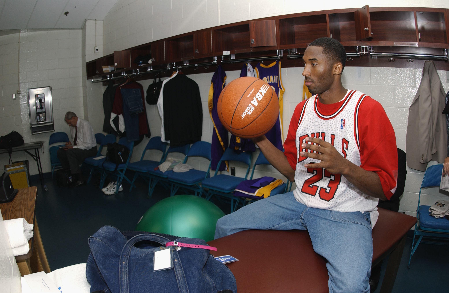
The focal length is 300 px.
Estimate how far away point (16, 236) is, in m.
1.268
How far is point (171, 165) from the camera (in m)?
4.301
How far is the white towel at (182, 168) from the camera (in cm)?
417.2
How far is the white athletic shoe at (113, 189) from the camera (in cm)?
467.6
